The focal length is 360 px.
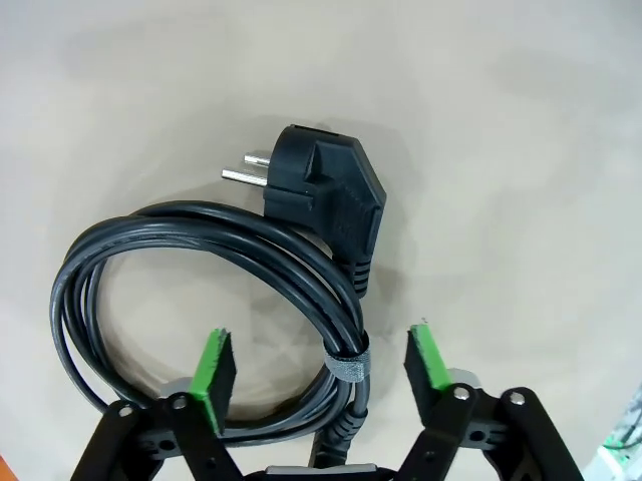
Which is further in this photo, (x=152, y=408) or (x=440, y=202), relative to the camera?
(x=440, y=202)

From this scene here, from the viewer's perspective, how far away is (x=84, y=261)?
0.405 ft

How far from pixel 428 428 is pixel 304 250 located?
6.7 centimetres

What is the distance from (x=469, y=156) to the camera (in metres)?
0.14

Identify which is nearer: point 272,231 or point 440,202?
point 272,231

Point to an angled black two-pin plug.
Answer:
[323, 185]

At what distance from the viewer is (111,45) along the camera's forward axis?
0.12 meters

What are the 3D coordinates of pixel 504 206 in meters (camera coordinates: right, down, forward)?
(0.081, -0.018, 0.144)

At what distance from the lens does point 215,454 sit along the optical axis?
0.250 ft

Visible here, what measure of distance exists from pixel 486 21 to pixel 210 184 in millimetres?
132

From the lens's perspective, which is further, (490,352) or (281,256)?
(490,352)

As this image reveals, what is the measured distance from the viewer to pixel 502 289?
158 mm

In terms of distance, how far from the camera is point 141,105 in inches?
4.96

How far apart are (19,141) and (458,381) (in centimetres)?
21.3

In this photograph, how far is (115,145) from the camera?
13.1 cm

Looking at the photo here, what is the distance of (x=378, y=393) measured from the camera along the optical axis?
0.582 feet

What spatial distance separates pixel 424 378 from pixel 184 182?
116 millimetres

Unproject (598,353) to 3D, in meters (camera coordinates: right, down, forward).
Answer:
(0.181, 0.069, 0.179)
